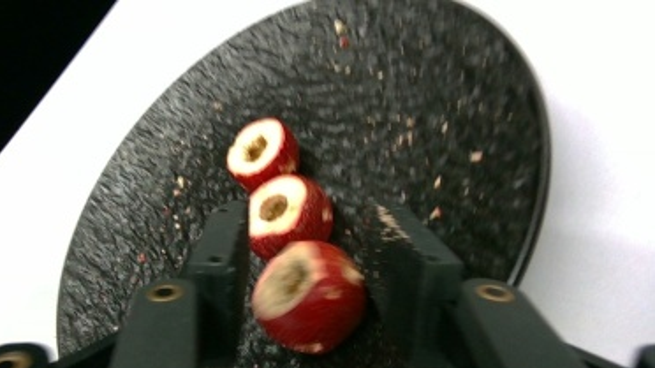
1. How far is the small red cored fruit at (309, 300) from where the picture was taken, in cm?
It's roughly 8.6 cm from the lens.
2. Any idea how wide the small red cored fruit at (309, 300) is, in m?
0.026 m or so.
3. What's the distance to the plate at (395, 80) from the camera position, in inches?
Roughly 5.6 in.
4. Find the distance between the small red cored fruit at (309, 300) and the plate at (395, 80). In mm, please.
About 96 mm apart.
